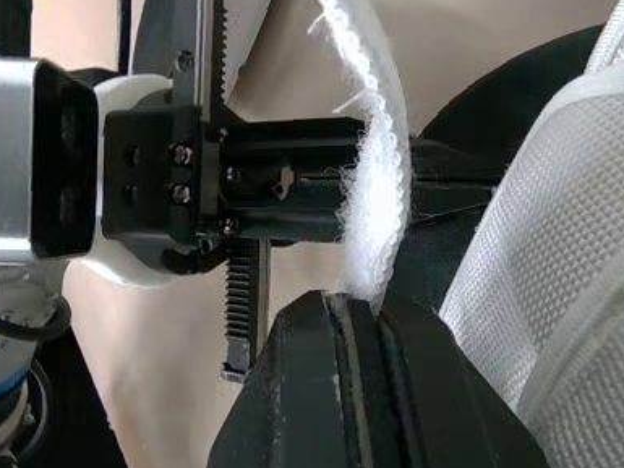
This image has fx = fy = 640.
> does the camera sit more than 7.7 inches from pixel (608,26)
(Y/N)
N
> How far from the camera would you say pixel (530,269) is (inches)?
I'd estimate 4.0 inches.
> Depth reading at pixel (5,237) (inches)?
4.8 inches, roughly.
